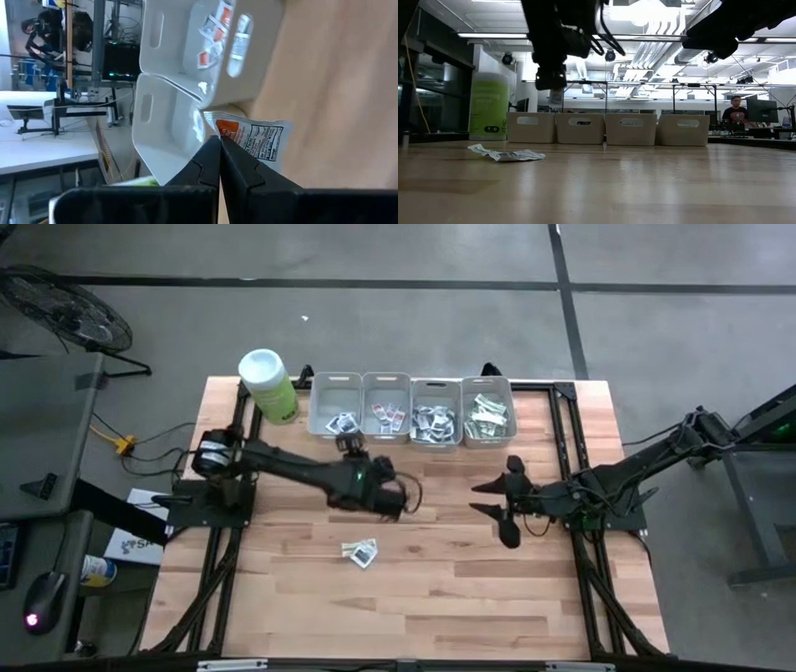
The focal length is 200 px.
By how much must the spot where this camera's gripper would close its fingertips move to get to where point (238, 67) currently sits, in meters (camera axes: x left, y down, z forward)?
(-0.029, -0.065, 0.091)

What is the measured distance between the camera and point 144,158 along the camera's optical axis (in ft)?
1.115

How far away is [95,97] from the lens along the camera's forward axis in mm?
3796

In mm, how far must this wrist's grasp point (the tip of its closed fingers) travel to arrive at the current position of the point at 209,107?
98

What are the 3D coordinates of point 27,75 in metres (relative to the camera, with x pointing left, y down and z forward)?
(2.732, -0.601, 3.138)

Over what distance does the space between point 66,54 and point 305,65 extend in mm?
2988

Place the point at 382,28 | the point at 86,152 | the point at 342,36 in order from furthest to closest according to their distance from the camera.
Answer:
the point at 86,152, the point at 342,36, the point at 382,28

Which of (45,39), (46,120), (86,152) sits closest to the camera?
(45,39)

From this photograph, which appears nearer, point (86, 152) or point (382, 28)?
point (382, 28)

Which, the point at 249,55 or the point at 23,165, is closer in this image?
the point at 249,55

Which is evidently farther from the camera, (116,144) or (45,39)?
(116,144)

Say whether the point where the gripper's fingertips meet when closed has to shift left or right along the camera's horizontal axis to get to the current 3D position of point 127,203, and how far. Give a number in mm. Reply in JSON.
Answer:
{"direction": "left", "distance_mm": 23}

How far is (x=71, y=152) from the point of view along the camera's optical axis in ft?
13.273

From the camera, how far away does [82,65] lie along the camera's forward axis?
2.776m

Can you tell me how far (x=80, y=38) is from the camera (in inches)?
101.00

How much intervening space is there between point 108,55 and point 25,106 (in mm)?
1846

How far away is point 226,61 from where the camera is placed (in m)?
0.186

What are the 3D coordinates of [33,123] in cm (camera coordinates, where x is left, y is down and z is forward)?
(281.9, 16.5, 335.9)

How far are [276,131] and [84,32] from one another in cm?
302.5

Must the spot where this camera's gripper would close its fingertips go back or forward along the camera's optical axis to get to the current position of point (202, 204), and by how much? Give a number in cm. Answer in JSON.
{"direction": "back", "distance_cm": 7.5}

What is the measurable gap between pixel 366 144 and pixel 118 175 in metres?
3.920

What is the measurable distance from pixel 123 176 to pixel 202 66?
3497 millimetres

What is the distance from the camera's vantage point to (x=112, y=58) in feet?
8.009

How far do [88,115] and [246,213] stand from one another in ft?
13.055

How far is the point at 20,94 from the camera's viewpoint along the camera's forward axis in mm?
3153

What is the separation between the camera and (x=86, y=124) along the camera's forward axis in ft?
14.475

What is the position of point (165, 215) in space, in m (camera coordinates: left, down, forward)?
(0.006, 0.018, 0.036)
